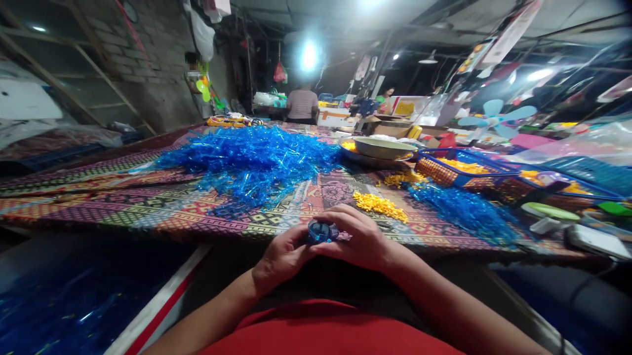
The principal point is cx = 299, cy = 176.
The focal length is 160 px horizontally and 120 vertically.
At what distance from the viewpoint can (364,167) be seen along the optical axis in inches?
28.79

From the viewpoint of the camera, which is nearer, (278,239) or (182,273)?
(278,239)

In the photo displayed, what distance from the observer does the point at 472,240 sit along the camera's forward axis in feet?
1.303

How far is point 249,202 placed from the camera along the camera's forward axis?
0.436m

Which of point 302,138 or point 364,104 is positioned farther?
point 364,104

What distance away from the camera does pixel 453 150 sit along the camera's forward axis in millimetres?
704

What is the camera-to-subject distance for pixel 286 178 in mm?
519

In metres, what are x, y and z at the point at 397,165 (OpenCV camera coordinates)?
(0.500, -0.076, 0.800)

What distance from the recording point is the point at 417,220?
1.451 ft

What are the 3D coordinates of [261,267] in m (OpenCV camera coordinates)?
(-0.056, 0.174, 0.226)

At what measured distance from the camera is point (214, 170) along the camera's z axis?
553 mm

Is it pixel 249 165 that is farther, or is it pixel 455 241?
pixel 249 165

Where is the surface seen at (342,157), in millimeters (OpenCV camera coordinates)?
(213, -127, 770)

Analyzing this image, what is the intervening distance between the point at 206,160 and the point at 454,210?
83.6 cm

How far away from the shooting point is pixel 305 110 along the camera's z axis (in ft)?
7.254

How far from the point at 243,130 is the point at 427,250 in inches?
29.51

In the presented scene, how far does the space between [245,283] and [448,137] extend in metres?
1.106

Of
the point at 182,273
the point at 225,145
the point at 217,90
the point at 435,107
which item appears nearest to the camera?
the point at 182,273

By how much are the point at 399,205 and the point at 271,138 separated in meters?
0.565

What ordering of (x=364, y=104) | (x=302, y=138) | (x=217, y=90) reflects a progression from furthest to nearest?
(x=217, y=90) > (x=364, y=104) > (x=302, y=138)

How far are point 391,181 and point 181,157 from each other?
803 millimetres

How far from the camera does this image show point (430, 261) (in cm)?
37.5

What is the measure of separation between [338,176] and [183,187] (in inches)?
21.30
